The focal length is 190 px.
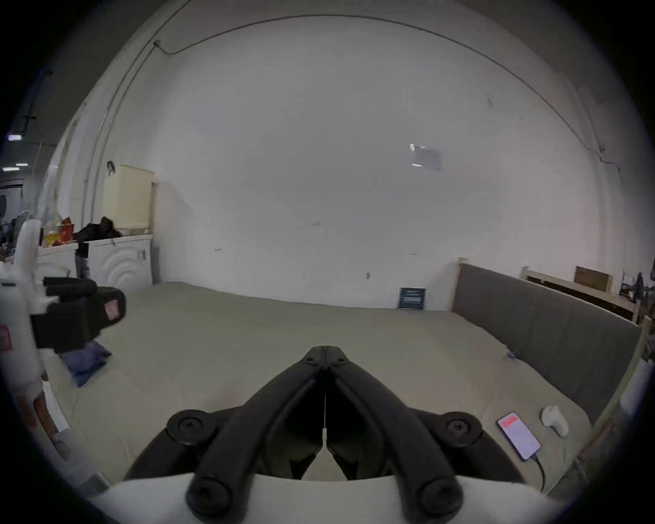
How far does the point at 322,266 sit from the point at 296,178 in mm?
547

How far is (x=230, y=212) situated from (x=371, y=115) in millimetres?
1107

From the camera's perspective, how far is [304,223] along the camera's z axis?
3.646ft

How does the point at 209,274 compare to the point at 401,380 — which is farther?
the point at 209,274

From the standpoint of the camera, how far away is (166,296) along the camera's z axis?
881 mm

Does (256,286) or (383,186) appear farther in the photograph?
(256,286)

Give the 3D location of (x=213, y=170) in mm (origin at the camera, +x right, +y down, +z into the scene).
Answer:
(-778, -631, 1079)

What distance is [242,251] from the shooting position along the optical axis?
45.10 inches

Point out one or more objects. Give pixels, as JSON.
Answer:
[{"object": "grey headboard", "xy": [538, 318]}, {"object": "phone", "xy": [518, 434]}]

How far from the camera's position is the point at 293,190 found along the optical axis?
1.086 meters

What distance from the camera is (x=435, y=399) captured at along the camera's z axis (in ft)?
1.259

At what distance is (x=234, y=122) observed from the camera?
40.35 inches

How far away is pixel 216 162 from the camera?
1071 mm

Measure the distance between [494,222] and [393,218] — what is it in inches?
32.70

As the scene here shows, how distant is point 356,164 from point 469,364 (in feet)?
3.739

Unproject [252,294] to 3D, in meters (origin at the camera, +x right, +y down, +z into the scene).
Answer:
(-0.483, 0.207, 1.183)

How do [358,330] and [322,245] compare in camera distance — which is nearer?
[358,330]

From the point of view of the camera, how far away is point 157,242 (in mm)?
1158
